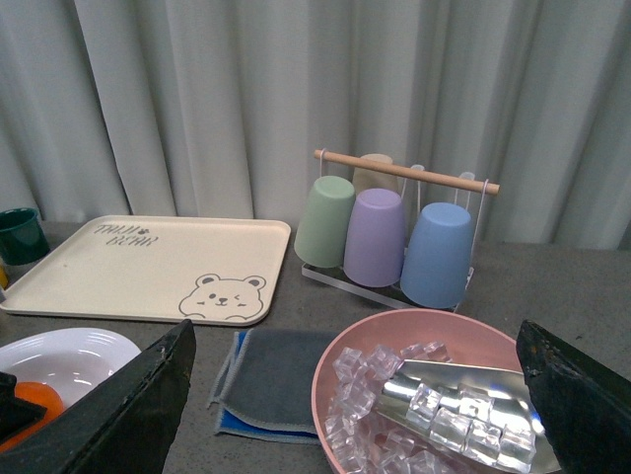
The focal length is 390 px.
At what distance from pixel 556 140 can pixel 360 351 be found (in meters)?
0.490

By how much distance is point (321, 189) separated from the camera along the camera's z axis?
493 millimetres

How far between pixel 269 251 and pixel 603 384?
597 mm

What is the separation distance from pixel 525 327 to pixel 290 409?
1.089ft

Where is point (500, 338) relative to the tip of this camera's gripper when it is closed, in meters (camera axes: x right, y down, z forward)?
(0.159, 0.065, 0.253)

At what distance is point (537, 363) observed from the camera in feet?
0.297

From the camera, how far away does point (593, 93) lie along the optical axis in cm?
56.1

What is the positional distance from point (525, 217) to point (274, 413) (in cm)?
55.1

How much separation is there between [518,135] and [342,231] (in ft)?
1.214

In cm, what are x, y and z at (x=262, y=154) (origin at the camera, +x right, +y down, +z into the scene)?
(-9.0, -14.7, 66.1)

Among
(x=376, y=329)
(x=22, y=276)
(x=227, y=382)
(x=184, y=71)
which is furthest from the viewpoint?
(x=22, y=276)

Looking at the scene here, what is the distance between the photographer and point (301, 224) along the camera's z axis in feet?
1.762

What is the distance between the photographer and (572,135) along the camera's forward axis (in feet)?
1.958

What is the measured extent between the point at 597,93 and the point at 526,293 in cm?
30.8

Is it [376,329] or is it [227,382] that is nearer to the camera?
[376,329]

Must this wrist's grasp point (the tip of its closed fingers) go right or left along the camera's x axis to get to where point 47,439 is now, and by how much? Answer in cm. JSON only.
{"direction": "left", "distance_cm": 5.2}

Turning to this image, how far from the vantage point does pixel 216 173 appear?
26.48 inches

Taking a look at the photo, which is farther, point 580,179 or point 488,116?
point 580,179

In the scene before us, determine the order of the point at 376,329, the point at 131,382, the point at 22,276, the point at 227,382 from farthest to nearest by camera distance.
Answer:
1. the point at 22,276
2. the point at 227,382
3. the point at 376,329
4. the point at 131,382

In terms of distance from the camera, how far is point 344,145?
648 millimetres

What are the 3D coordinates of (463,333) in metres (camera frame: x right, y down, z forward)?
(0.142, 0.088, 0.376)

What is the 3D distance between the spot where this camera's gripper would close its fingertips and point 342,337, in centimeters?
26.3

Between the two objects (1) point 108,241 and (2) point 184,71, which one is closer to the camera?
(2) point 184,71

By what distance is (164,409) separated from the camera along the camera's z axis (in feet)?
0.276

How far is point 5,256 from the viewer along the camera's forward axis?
0.627 metres

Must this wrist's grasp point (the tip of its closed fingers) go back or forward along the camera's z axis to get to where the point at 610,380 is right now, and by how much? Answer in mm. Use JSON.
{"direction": "back", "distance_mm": 25}

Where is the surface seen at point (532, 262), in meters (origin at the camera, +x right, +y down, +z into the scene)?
(0.355, 0.033, 0.639)
